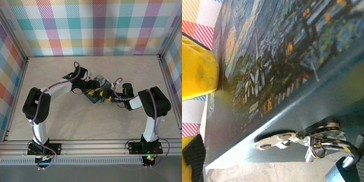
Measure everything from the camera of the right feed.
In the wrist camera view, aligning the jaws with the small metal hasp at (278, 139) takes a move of 0.0in left and 0.5in up.
